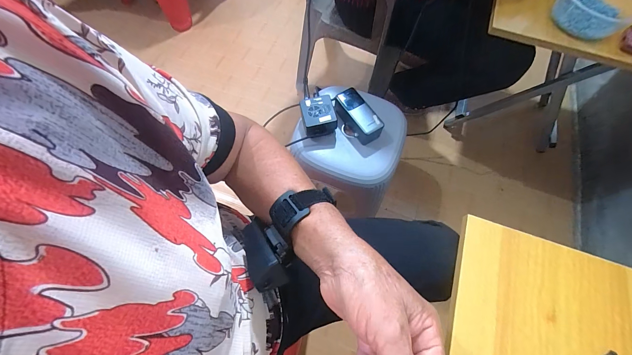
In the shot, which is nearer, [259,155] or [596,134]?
[259,155]

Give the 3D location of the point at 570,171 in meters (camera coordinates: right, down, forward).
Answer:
(0.845, -0.021, 0.882)

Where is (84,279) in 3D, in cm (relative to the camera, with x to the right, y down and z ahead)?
(-11.6, 5.1, 13.3)

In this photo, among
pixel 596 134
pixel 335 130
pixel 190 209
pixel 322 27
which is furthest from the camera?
pixel 596 134

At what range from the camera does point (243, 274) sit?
271 mm

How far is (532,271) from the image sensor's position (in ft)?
1.076

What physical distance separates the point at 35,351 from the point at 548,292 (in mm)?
454

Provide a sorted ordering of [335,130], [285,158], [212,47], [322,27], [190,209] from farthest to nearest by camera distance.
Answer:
[212,47] > [322,27] > [335,130] > [285,158] > [190,209]

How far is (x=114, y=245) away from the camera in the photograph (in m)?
0.143

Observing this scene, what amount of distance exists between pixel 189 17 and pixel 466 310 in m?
1.354

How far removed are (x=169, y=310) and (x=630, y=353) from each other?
0.466 metres

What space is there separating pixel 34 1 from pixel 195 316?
0.636ft

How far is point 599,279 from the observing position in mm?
322

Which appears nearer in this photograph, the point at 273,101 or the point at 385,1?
the point at 385,1

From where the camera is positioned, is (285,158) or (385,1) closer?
(285,158)

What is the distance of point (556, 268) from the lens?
328 mm

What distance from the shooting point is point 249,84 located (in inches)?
43.47

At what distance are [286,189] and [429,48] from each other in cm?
69.1

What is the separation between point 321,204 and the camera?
0.241 m

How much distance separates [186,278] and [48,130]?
10.9 centimetres

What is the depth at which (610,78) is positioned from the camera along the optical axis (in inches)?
36.35

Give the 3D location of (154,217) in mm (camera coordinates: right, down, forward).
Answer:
(-101, 25, 166)

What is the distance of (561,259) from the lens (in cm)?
33.3
